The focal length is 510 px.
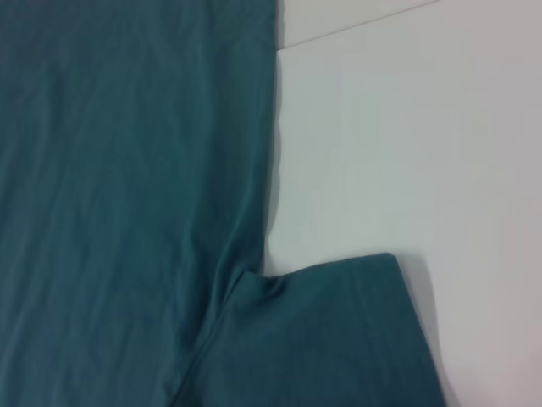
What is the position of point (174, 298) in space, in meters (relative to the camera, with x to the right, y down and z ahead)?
(-0.054, 0.049, 0.273)

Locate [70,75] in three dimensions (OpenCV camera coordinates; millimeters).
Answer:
(-172, -109, 435)

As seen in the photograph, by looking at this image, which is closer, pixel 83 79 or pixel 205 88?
pixel 205 88

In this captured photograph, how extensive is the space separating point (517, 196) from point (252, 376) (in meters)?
0.145

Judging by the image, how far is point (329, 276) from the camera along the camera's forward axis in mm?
248

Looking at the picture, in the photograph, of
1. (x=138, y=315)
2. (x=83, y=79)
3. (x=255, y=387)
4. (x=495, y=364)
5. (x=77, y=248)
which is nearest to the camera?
(x=495, y=364)

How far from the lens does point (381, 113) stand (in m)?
0.286

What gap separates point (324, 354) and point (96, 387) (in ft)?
0.401

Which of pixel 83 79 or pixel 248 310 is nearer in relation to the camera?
pixel 248 310

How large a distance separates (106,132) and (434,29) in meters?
0.232

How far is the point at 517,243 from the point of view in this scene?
0.730 ft

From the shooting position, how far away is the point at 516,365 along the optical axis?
201mm

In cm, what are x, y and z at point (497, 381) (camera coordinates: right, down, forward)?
(8.6, 6.8, 20.1)

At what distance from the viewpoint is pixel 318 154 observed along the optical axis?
28.9 centimetres

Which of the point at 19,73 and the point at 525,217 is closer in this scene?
the point at 525,217

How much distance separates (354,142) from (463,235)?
0.081 m

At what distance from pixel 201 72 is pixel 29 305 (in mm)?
189

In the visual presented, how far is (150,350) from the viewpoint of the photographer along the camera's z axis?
0.263 m

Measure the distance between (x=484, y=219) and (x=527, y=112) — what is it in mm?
61

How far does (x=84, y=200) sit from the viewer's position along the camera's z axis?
345 millimetres

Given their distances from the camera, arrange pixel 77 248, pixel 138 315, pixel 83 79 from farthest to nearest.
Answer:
pixel 83 79, pixel 77 248, pixel 138 315

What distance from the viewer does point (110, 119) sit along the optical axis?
0.380 m

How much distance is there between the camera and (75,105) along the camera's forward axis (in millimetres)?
409
